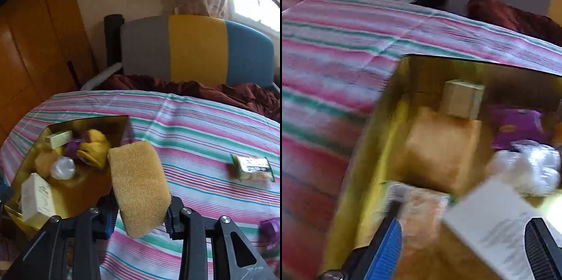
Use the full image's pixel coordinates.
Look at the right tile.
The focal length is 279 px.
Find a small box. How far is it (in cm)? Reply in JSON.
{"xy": [462, 98], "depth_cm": 24.8}
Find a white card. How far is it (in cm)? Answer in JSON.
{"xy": [513, 231], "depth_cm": 15.7}
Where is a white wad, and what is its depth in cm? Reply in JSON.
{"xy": [529, 165], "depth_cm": 22.4}
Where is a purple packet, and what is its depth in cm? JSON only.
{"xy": [513, 125], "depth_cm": 26.9}
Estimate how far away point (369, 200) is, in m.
0.22
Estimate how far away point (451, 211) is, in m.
0.16
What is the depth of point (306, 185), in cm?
22.0
